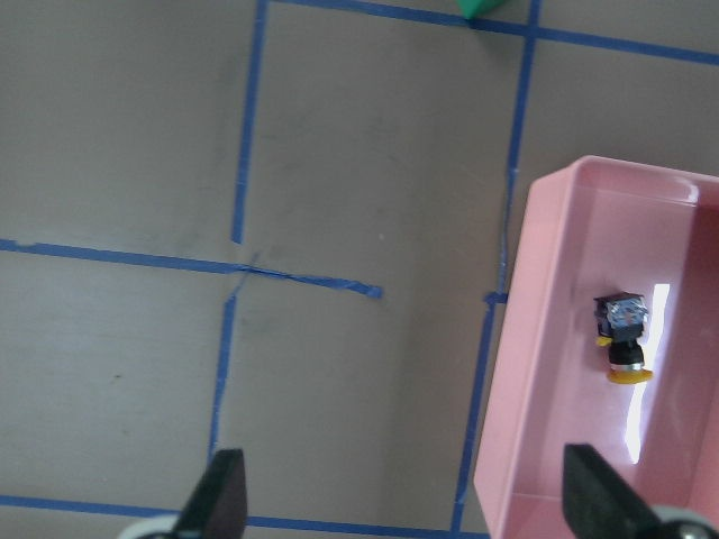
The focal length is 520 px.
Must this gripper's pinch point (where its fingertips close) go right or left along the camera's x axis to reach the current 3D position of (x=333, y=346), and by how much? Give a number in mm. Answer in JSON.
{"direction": "left", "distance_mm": 38}

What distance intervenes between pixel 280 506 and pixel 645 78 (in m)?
0.517

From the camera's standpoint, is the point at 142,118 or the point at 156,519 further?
the point at 156,519

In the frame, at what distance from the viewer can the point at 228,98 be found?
1.475 feet

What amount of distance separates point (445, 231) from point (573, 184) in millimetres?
126

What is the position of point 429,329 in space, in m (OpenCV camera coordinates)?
(0.063, 0.054, 0.480)

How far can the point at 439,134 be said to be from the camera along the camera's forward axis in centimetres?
46.2

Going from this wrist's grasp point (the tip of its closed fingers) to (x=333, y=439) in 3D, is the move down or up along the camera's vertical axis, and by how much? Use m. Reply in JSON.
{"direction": "down", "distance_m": 0.099}

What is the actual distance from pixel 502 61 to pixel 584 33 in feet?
0.255

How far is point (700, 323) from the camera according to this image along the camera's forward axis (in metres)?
0.492

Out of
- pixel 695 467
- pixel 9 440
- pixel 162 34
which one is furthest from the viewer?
pixel 695 467

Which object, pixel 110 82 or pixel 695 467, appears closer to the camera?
pixel 110 82

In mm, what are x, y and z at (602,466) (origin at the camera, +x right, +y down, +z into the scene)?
(60, 49, 130)

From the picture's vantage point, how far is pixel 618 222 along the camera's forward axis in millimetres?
477

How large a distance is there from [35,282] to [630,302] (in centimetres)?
52.3

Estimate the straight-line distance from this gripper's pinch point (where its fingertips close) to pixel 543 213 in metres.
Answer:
0.316

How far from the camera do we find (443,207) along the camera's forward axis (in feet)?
1.540

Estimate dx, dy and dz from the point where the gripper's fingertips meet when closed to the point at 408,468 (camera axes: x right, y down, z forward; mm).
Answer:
(33, 129, 332)

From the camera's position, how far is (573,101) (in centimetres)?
46.6

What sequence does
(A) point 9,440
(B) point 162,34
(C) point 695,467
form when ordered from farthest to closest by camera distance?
(C) point 695,467, (A) point 9,440, (B) point 162,34

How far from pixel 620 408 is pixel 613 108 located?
0.280 m

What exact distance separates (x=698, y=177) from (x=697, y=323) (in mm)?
182

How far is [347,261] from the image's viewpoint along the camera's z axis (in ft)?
1.541

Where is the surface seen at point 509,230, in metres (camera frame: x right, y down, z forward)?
(0.135, -0.037, 0.475)

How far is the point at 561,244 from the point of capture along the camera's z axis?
38.1cm

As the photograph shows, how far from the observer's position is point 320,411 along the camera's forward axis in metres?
0.483
